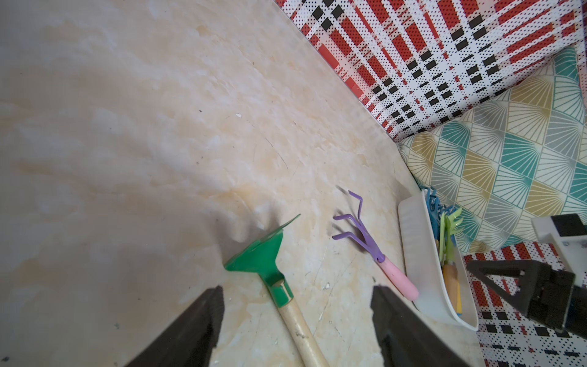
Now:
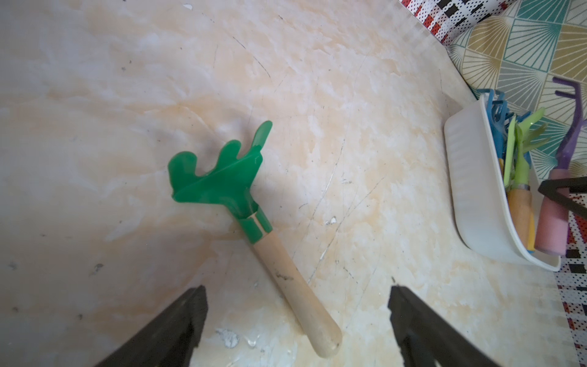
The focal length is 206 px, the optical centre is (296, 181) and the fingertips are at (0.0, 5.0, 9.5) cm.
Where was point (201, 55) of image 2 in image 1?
[245, 152]
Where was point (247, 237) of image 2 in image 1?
[274, 301]
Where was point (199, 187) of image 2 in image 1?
[243, 259]
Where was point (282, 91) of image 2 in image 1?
[295, 180]
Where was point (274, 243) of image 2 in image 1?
[295, 307]
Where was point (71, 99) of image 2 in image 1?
[163, 187]
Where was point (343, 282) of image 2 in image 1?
[334, 340]
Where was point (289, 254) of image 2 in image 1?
[303, 316]
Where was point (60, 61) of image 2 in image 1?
[159, 157]
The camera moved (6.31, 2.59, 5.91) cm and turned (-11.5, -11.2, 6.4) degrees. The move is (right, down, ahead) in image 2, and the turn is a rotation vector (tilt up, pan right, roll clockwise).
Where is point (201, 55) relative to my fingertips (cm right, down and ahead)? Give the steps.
In image 1: (245, 152)
Lens distortion: small
Without the rotation = (245, 152) rotated by (11.5, 11.2, -6.4) degrees = (280, 113)
Parallax in x = 280 - 201 = 79 px
Pixels from centre = 280 - 296 = -16 px
Depth = (focal length * move right - pixels from centre * move ahead) / parallax = (206 * 6.31 - (-16) * 5.91) / 79 = (1299.86 - (-94.56)) / 79 = 1394.42 / 79 = 17.7 cm
Right of the camera: about -8.1 cm
Down from the camera: about -10.2 cm
From the fingertips = (right, down, depth) - fingertips = (-8.1, -10.2, 17.7) - (0.0, 5.0, 9.5) = (-8.1, -15.2, 8.2) cm
Between the fingers? no
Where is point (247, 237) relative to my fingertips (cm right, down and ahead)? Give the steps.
In image 1: (274, 301)
Lens distortion: small
Without the rotation = (274, 301) rotated by (11.5, 11.2, -6.4) degrees = (325, 251)
Parallax in x = 325 - 247 = 78 px
Pixels from centre = 325 - 296 = 29 px
Depth = (focal length * move right - pixels from centre * move ahead) / parallax = (206 * 6.31 - 29 * 5.91) / 78 = (1299.86 - 171.39) / 78 = 1128.47 / 78 = 14.5 cm
Right of the camera: about -3.4 cm
Down from the camera: about 3.7 cm
From the fingertips = (right, down, depth) - fingertips = (-3.4, 3.7, 14.5) - (0.0, 5.0, 9.5) = (-3.4, -1.3, 5.0) cm
Between the fingers? no
